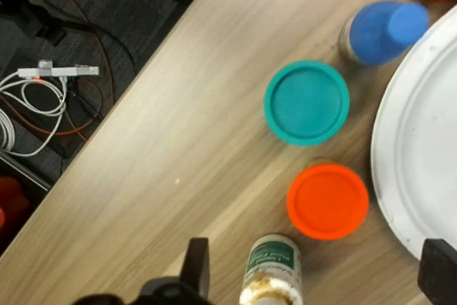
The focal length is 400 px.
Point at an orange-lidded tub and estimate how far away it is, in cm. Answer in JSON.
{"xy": [328, 201], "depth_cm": 25.8}
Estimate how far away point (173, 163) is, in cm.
31.7
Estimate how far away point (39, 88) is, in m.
1.416
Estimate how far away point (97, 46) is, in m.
1.358
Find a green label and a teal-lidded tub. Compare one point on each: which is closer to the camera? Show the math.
Green label: pixel (273, 253), depth ~ 28.6 cm
Teal-lidded tub: pixel (306, 103), depth ~ 24.2 cm
Depths: 24.2 < 28.6
Closer: teal-lidded tub
